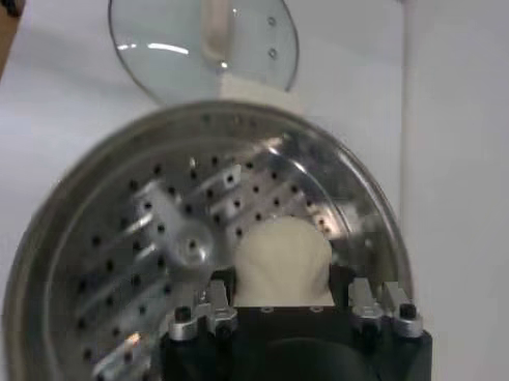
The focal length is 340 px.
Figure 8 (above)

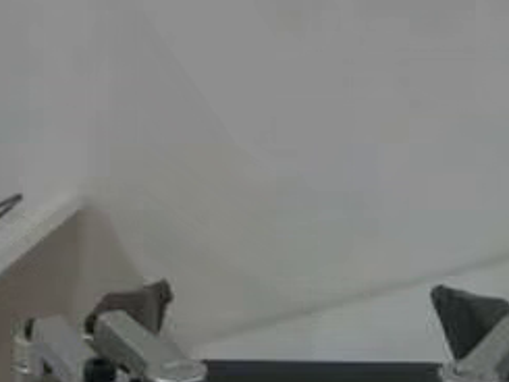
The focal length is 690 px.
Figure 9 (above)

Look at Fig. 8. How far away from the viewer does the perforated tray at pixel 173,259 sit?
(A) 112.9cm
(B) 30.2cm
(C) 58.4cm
B

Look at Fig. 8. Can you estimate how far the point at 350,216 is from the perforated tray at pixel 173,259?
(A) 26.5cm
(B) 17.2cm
B

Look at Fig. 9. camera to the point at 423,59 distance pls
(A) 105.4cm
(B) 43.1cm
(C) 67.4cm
C

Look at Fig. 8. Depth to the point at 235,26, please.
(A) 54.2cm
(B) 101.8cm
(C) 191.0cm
A

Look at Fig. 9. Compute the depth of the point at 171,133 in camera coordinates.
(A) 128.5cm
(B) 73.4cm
B

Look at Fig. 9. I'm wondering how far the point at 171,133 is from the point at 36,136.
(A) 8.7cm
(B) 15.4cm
B

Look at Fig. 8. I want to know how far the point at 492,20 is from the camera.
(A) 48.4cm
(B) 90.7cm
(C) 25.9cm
A

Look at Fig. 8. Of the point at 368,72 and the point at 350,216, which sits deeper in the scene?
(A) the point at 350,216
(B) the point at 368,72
B

